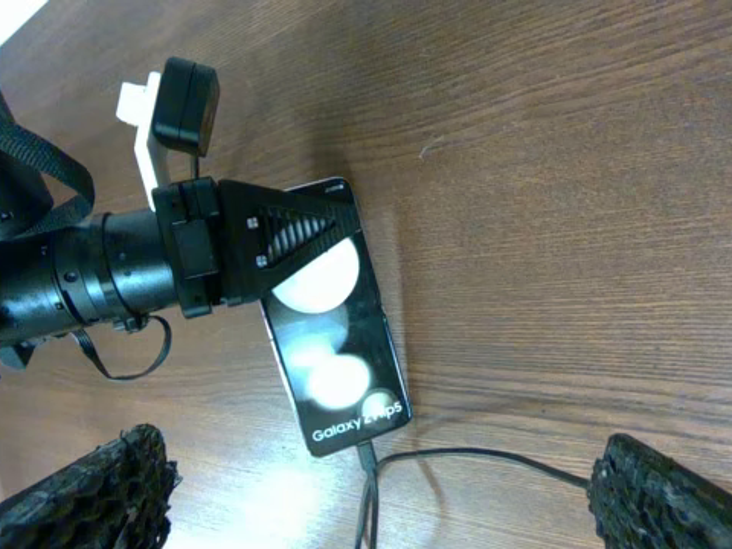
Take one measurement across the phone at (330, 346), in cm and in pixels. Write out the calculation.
Real size ≈ 7.0 cm
Opposite edges: (277, 361), (389, 331)
Apparent size = sqrt((389 - 277)^2 + (361 - 331)^2) = 116 px
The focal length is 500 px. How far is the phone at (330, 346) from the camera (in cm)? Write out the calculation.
Depth = focal length * real size / apparent size = 500 * 7.0 / 116 = 30.2 cm
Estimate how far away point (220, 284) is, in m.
0.254
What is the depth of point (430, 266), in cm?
30.6
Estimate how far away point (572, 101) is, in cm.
24.7
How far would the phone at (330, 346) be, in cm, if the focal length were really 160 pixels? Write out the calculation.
Depth = focal length * real size / apparent size = 160 * 7.0 / 116 = 9.7 cm
